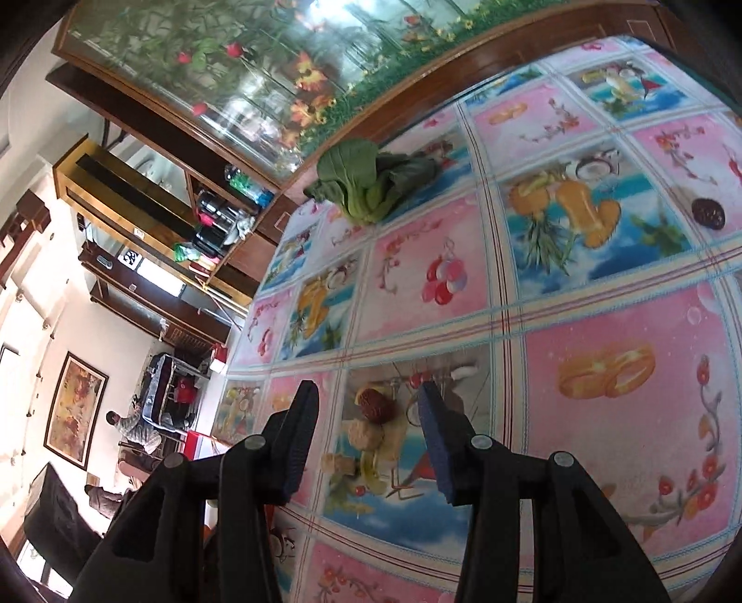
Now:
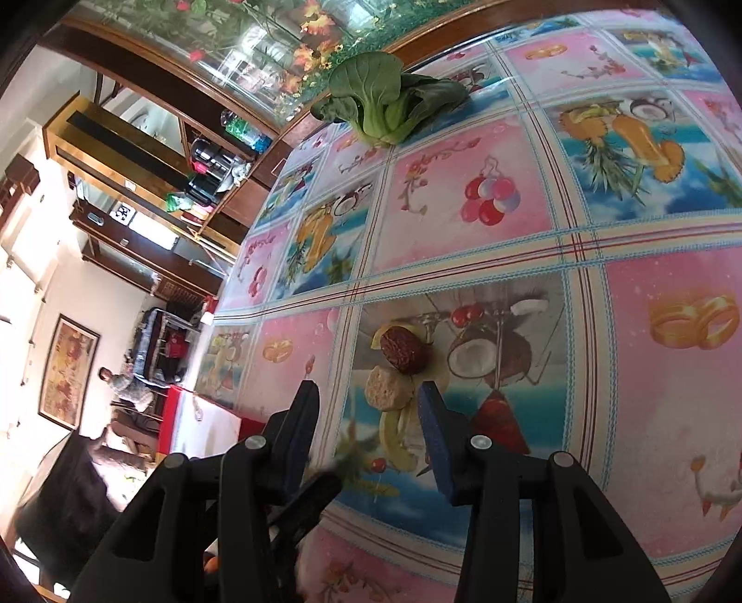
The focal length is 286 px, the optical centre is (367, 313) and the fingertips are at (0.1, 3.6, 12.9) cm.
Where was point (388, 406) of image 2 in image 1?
[364, 447]
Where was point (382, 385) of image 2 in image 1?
[359, 431]
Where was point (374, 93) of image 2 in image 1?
[355, 178]
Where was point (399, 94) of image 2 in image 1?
[376, 178]
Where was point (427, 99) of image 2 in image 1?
[398, 184]
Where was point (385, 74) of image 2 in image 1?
[363, 160]
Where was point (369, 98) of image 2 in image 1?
[351, 182]
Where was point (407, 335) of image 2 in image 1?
[377, 395]
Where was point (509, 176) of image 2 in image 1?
[461, 258]
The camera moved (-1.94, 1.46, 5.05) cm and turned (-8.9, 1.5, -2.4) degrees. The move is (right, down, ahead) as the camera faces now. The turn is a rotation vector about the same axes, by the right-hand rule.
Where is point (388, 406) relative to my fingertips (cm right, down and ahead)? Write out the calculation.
In image 1: (364, 447)
Lens distortion: small
Corrected for the turn = (364, 447) rotated by (8.9, -1.5, 2.4) degrees = (352, 396)
Shift in x = 352 - 388 = -36 px
Pixels from centre = 352 - 367 = -15 px
Depth = (focal length * move right - pixels from centre * move ahead) / shift = (286 * (-1.94) - (-15) * 5.05) / (-36) = (-554.84 - (-75.75)) / (-36) = -479.09 / (-36) = 13.3 cm
Right of the camera ≈ 1.0 cm
Down from the camera ≈ 4.5 cm
From the fingertips = (right, down, depth) - fingertips = (1.0, 4.5, 13.3) - (0.1, 3.6, 12.9) = (0.9, 0.9, 0.4) cm
Between the fingers? yes
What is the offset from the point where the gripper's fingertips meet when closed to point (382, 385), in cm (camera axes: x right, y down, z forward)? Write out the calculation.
In image 1: (359, 431)
Lens distortion: small
Corrected for the turn = (359, 431) rotated by (8.9, -1.5, 2.4) degrees = (348, 381)
Shift in x = 348 - 382 = -34 px
Pixels from centre = 348 - 367 = -19 px
Depth = (focal length * move right - pixels from centre * move ahead) / shift = (286 * (-1.94) - (-19) * 5.05) / (-34) = (-554.84 - (-95.95)) / (-34) = -458.89 / (-34) = 13.5 cm
Right of the camera = (x - centre x) * depth / focal length = (382 - 367) * 13.5 / 286 = 0.7 cm
Down from the camera = (y - centre y) * depth / focal length = (385 - 313) * 13.5 / 286 = 3.4 cm
From the fingertips = (right, down, depth) - fingertips = (0.7, 3.4, 13.5) - (0.1, 3.6, 12.9) = (0.6, -0.2, 0.6) cm
Between the fingers? maybe
